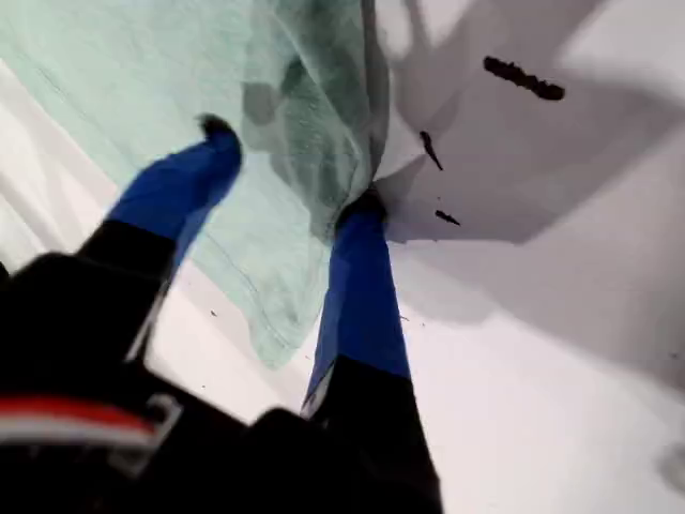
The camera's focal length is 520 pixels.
Question: In this photo, does the spot at <624, 93> lie less than 0.2 m from the point the shot was taken from? (yes/no)
Answer: Yes

Question: Can you tell me which is farther away, the spot at <473, 134> or the spot at <640, 78>? Tell me briefly.
Answer: The spot at <473, 134>, by depth.

Question: i need the depth for the spot at <539, 90>
Tell me briefly.
Answer: 0.102 m or so.

Question: Any idea how far the spot at <592, 49> is from the spot at <624, 93>? Tell me briefly.
Answer: Somewhere around 0.010 m.

Question: Depth estimate for the spot at <592, 49>, please. Tell me briefly.
Answer: Close to 0.092 m.

